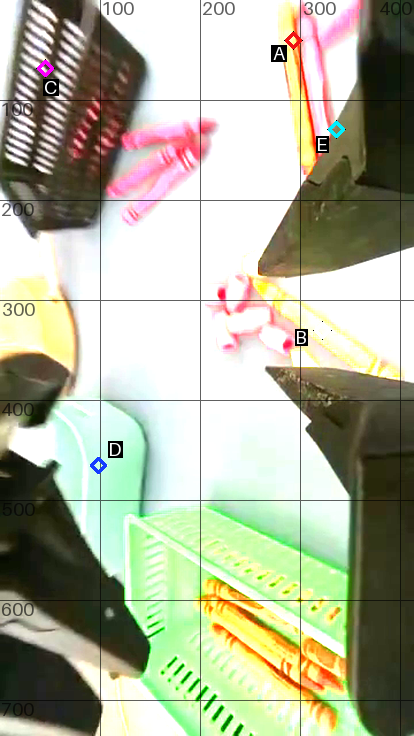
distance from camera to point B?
around 18.3 cm
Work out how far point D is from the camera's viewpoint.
around 25.5 cm
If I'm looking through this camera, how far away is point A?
around 17.8 cm
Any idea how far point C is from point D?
around 31.6 cm
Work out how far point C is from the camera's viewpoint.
around 29.7 cm
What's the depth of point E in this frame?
around 6.2 cm
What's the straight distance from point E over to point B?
around 12.8 cm
